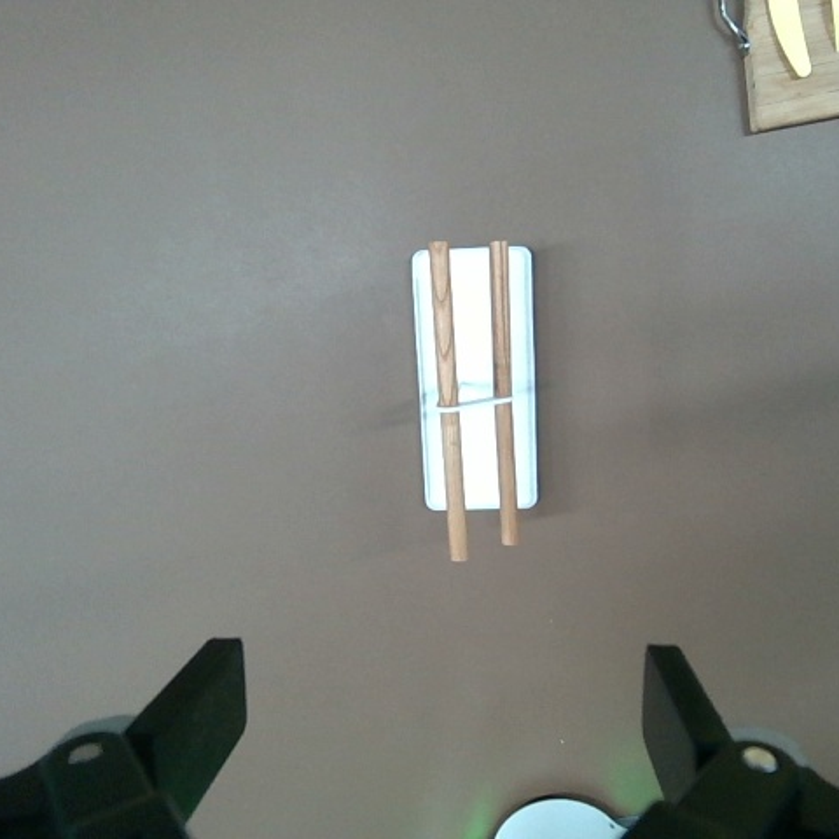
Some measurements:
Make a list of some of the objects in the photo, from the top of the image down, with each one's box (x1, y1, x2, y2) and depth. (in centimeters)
wooden stick: [489, 241, 519, 545], 50.2 cm
white rectangular tray: [413, 246, 538, 510], 59.5 cm

